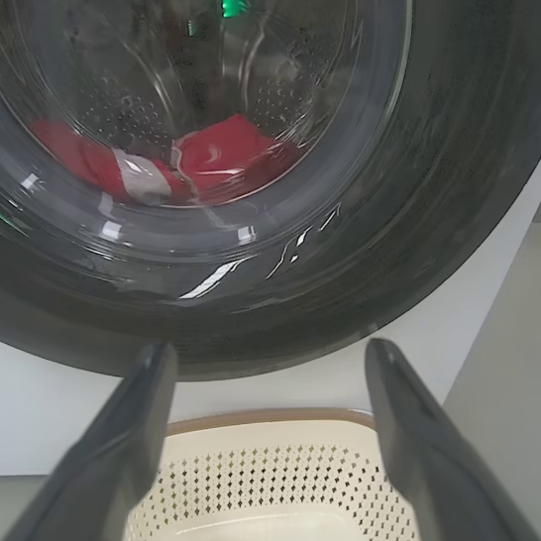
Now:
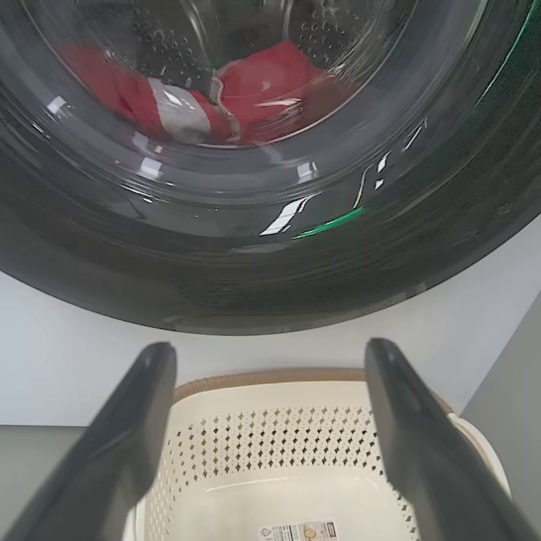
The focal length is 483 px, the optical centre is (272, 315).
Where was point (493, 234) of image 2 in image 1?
[424, 282]
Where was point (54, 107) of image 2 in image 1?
[25, 183]
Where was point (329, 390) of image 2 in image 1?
[295, 429]
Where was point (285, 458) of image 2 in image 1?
[254, 497]
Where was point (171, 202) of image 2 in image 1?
[129, 261]
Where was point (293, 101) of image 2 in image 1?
[238, 170]
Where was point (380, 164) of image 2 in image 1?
[321, 223]
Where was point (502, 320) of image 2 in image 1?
[449, 357]
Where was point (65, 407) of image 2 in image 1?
[36, 456]
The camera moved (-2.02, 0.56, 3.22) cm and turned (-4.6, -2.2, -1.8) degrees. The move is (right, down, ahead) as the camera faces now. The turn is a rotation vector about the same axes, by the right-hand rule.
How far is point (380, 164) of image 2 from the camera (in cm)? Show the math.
Match in image 1: (321, 223)
Lens distortion: small
Corrected for the turn = (321, 223) rotated by (4.6, 2.2, 1.8) degrees = (344, 183)
Disparity in x = 344 - 380 = -36 px
Pixels from centre = 344 - 272 = 72 px
Depth = (focal length * move right - pixels from centre * move ahead) / disparity = (483 * (-2.02) - 72 * 3.22) / (-36) = (-975.66 - 231.84) / (-36) = -1207.5 / (-36) = 33.5 cm
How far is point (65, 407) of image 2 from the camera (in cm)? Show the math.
Match in image 1: (36, 456)
Lens distortion: small
Corrected for the turn = (36, 456) rotated by (4.6, 2.2, 1.8) degrees = (59, 406)
Disparity in x = 59 - 65 = -6 px, too small to triangulate
Estimated depth ≈ 52.3 cm
